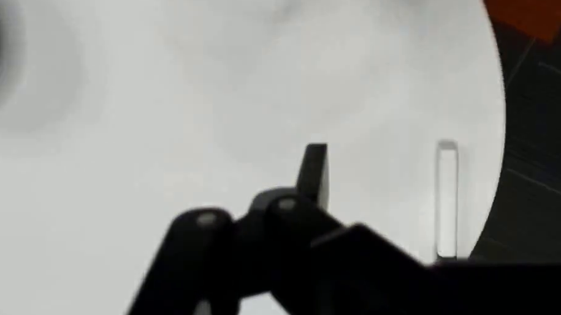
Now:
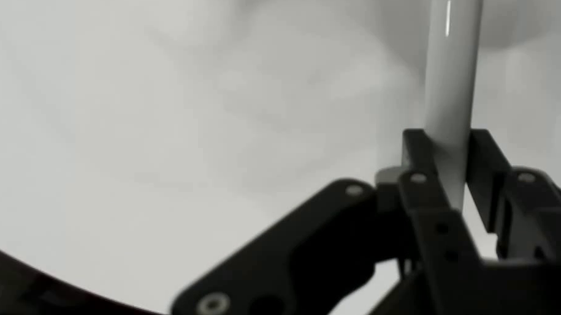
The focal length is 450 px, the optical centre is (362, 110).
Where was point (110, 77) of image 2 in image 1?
[145, 245]
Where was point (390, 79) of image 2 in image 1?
hidden
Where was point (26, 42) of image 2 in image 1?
[92, 233]
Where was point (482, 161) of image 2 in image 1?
on the gripper
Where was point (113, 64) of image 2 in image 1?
[146, 237]
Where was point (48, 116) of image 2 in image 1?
[108, 273]
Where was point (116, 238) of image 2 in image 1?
out of view
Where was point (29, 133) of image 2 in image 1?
[96, 285]
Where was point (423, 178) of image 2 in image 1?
on the gripper
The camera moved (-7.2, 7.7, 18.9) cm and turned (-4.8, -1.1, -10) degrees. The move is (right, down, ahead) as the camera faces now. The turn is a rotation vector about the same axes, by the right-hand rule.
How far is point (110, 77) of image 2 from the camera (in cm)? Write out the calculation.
Same point in image 1: (145, 245)
Lens distortion: small
Without the rotation = (145, 245) rotated by (4.8, 1.1, 10) degrees = (143, 166)
Shift in y = 166 - 77 = 89 px
Pixels from centre = 166 - 110 = 56 px
Depth = (focal length * move down - pixels from centre * move ahead) / shift = (450 * 7.7 - 56 * 18.9) / 89 = (3465 - 1058.4) / 89 = 2406.6 / 89 = 27.0 cm
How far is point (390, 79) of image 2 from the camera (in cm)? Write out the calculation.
Same point in image 1: hidden, so can't triangulate
Depth by eye ~ 24.6 cm
